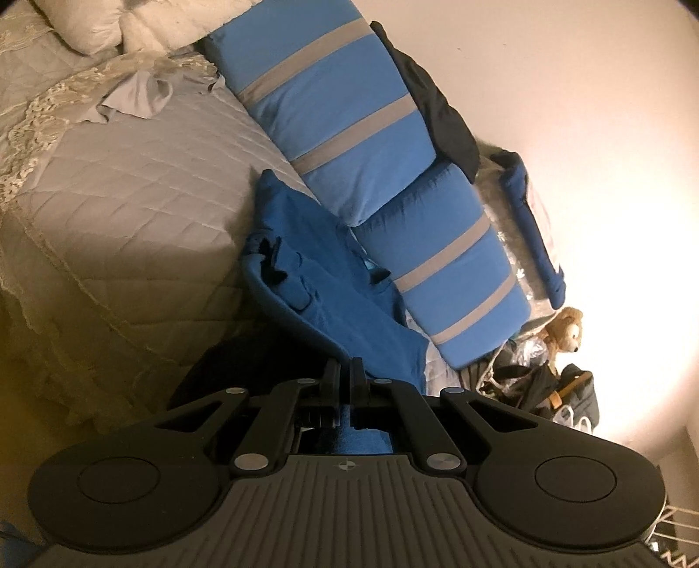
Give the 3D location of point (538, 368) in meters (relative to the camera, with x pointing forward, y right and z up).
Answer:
(0.936, 0.643, -0.256)

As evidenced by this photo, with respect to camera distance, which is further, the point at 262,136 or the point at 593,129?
the point at 593,129

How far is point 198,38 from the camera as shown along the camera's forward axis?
399mm

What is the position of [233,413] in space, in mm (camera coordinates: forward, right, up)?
(79, -31, -32)

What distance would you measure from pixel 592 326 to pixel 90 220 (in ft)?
5.801

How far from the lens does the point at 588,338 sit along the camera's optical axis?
127.4 centimetres

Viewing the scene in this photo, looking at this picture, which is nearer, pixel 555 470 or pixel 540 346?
pixel 555 470

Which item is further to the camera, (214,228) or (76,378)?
(214,228)

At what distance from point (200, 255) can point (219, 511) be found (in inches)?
13.54

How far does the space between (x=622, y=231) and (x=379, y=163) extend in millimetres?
1115

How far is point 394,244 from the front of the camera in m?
0.774

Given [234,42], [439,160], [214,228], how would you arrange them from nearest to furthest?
[214,228], [234,42], [439,160]

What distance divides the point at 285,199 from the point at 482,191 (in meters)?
0.593

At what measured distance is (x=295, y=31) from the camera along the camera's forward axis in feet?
1.586

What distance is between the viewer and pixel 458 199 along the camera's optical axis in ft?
2.447

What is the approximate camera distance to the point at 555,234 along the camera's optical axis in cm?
104.6

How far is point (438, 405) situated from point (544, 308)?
1.171 meters

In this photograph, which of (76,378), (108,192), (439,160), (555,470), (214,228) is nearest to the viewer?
(555,470)

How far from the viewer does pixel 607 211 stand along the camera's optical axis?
94.5 centimetres

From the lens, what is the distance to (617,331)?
1.230 metres

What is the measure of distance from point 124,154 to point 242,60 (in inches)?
14.34

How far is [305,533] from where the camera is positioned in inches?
1.64

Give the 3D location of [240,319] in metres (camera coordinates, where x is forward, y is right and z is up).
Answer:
(0.362, -0.124, -0.031)
